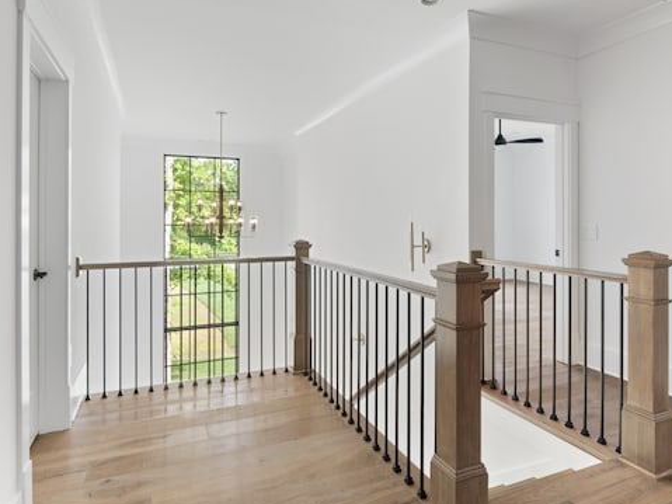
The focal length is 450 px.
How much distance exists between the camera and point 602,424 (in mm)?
2356

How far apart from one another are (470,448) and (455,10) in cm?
281

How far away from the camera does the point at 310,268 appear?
3.52 meters

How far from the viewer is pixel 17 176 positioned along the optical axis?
1.68m

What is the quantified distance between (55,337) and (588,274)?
9.30 feet

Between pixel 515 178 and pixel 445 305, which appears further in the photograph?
pixel 515 178

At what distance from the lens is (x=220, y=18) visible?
321 cm

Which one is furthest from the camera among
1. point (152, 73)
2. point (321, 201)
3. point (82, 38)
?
point (321, 201)

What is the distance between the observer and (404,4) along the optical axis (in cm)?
304

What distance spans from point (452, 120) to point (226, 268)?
5.87 m

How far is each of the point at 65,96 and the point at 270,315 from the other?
225 inches

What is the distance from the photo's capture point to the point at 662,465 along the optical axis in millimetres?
2058

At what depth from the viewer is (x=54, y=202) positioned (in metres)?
2.41

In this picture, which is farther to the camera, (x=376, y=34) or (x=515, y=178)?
(x=515, y=178)

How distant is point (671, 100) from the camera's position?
10.00 ft

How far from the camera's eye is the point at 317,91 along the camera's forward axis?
4938 millimetres

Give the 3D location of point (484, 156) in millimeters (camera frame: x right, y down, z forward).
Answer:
(1083, -696, 3319)

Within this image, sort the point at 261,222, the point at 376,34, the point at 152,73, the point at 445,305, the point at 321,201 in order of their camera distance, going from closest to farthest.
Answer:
the point at 445,305 < the point at 376,34 < the point at 152,73 < the point at 321,201 < the point at 261,222

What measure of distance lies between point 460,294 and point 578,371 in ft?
8.36

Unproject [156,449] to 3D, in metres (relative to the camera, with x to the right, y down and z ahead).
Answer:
(-0.92, 1.01, 2.32)

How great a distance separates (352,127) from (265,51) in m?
1.65

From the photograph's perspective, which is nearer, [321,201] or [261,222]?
[321,201]

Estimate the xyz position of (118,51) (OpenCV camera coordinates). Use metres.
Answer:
(-1.80, -1.66, 3.75)
